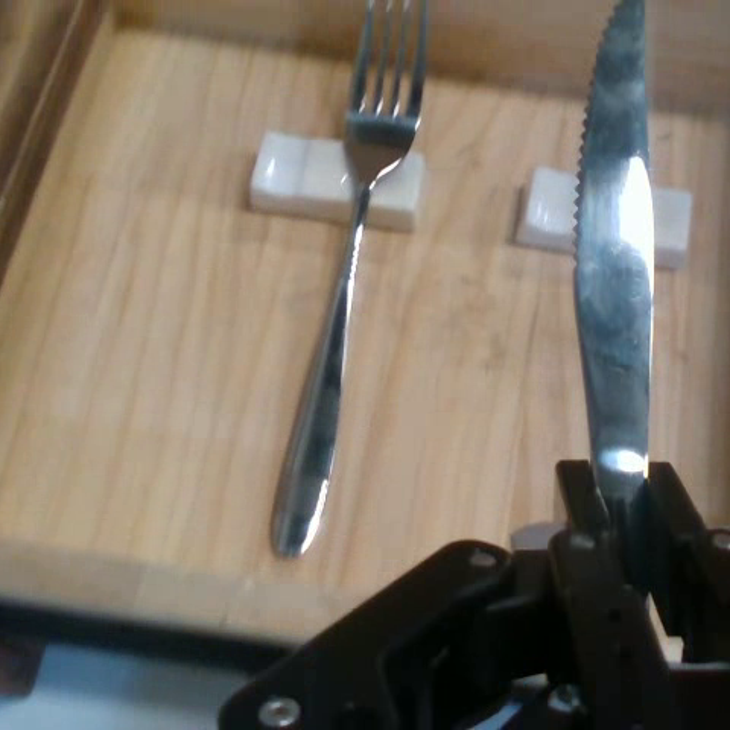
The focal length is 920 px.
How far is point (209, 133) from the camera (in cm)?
43.6
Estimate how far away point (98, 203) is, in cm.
41.7
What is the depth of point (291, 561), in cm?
36.2
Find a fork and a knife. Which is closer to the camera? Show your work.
Fork: pixel (380, 128), depth: about 41.1 cm
Knife: pixel (613, 216), depth: about 17.2 cm
Comparison: 17.2 < 41.1
Closer to the camera: knife
